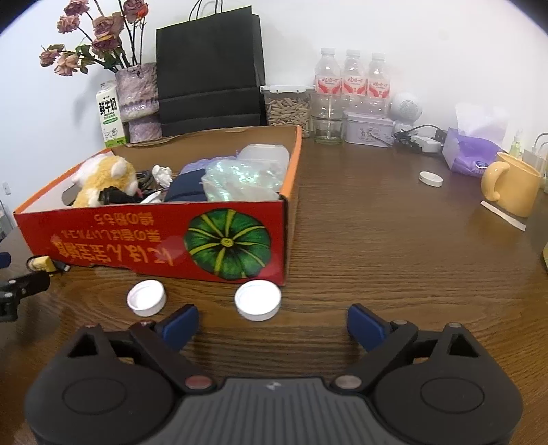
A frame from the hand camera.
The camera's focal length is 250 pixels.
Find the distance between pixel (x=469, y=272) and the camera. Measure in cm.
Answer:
Pixel (x=469, y=272) sits about 18.3 cm away.
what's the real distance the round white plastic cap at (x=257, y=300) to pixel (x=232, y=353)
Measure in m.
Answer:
Around 0.039 m.
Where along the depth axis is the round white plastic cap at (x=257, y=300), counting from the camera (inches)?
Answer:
Estimated at 6.5 in.
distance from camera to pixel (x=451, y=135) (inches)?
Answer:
Pixel (x=451, y=135) sits about 15.4 in away.
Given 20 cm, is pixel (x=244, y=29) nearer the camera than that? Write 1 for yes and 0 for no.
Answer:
0
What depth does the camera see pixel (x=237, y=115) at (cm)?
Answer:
Its depth is about 51.2 cm.
